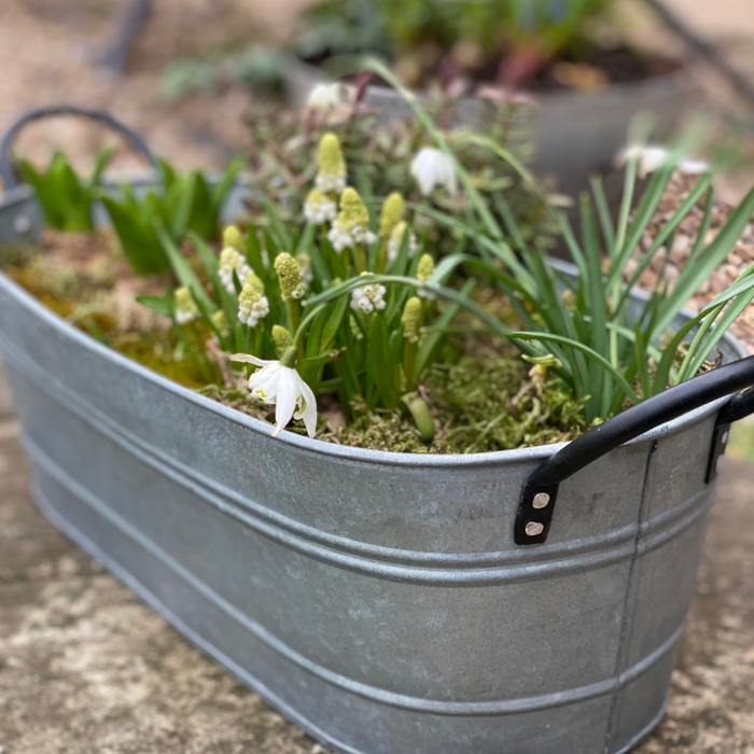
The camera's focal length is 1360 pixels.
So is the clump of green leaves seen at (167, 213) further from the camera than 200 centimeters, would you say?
nope
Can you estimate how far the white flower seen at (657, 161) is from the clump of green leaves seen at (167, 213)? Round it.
38 centimeters
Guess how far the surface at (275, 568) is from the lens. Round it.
83 centimeters
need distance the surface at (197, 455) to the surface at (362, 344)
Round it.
12 centimeters
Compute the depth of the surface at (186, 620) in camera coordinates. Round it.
95 centimeters
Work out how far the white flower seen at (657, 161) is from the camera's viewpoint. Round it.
93 centimeters
